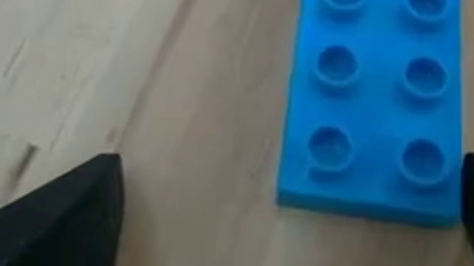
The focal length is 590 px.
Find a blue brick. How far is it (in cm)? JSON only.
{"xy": [371, 152], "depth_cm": 10.6}
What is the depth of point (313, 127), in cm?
10.8
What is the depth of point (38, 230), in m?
0.07
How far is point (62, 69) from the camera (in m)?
0.12
